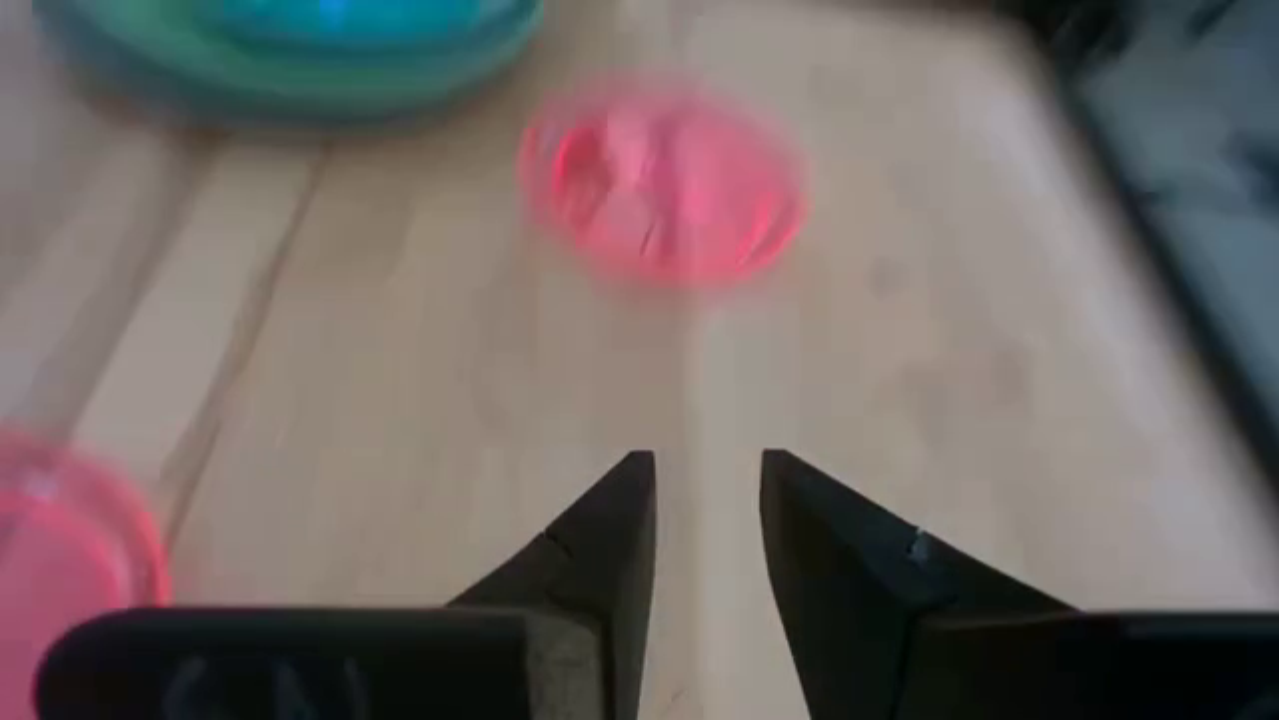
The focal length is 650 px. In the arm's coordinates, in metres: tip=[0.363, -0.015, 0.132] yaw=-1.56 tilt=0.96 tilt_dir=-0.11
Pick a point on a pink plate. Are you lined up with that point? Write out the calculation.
Pink plate: pixel (660, 177)
Where the gripper would land if lowered straight down: (600, 645)
Gap right in the image ≈ 0.024 m
Gap up in the image ≈ 0.248 m
Image right, in the arm's axes = (cos(yaw), sin(yaw)) = (cos(-1.56), sin(-1.56)) = (0.011, -1.000)
Image up, in the arm's axes = (-sin(yaw), cos(yaw)) = (1.000, 0.011)
Move = gap right × image right + gap up × image up = 0.024 × (0.011, -1.000) + 0.248 × (1.000, 0.011) = (0.248, -0.021) m
Goal = tip + move = (0.363, -0.015) + (0.248, -0.021) = (0.611, -0.036) m
Distance to move = √(0.248² + (-0.021)²) = 0.249 m
Lined up (within 0.02 m)? 0.249 ≥ 0.02, so no
